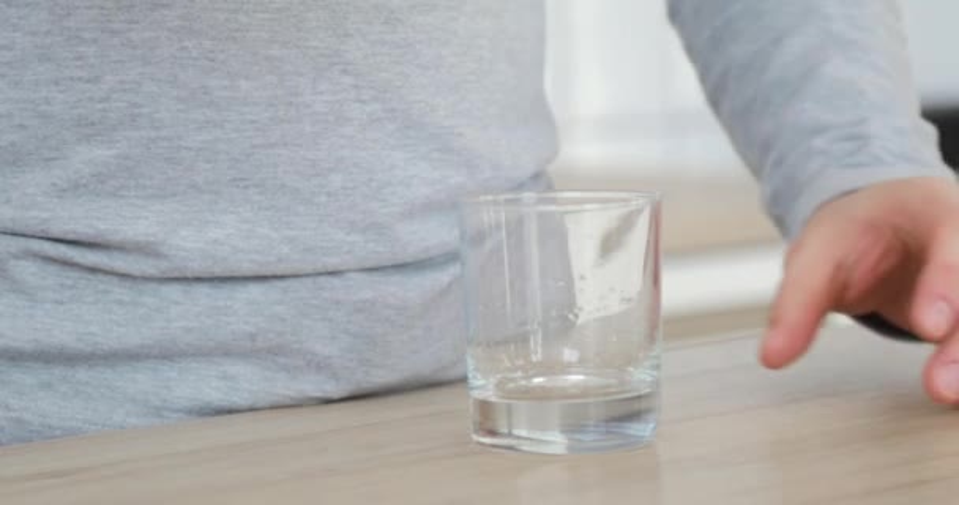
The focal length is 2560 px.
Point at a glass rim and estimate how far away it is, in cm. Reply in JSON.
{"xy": [562, 199], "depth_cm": 100.0}
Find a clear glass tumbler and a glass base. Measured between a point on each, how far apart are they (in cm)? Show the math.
Clear glass tumbler: pixel (562, 317), depth: about 97.4 cm
Glass base: pixel (567, 423), depth: about 97.7 cm
Gap across the image: about 4.0 cm
Depth gap = 97.7 - 97.4 = 0.3 cm
Straight-line distance = sqrt(gap across the image^2 + depth gap^2) = sqrt(4.0^2 + 0.3^2) = 4.0 cm
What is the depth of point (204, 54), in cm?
117.2
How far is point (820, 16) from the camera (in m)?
1.357
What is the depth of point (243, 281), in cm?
119.8
